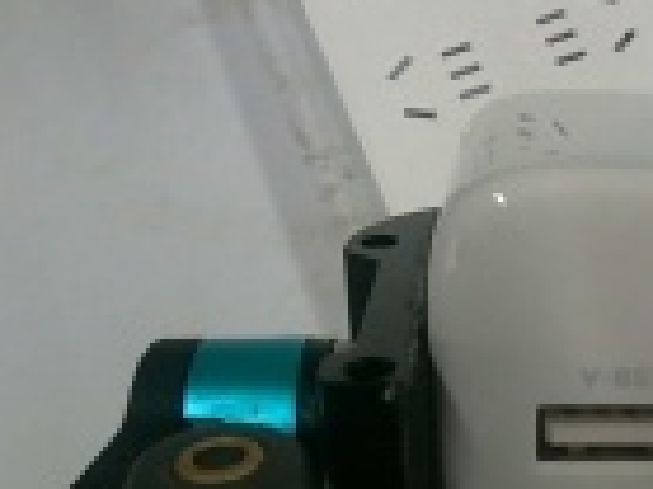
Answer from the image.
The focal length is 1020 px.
So how far away from us is the spot at pixel (627, 35) in this picture (inches)?
~9.8 inches.
Based on this photo, what's the distance between the spot at pixel (21, 378) and the spot at pixel (622, 307) (inches)?
~8.5 inches.
Tell me the distance between the spot at pixel (509, 223) and the spot at pixel (199, 486). In inches, please.
~1.2 inches.
please estimate depth for the spot at pixel (509, 223)
In inches, please.
~3.2 inches.
Does the spot at pixel (570, 354) fall at a range of less than 1.7 inches from the camera? (Y/N)
N.
I want to know how far the spot at pixel (627, 35) is from the spot at pixel (157, 30). In inches, please.
~5.3 inches.
distance from camera to the spot at pixel (157, 30) (inches)?
~12.1 inches.
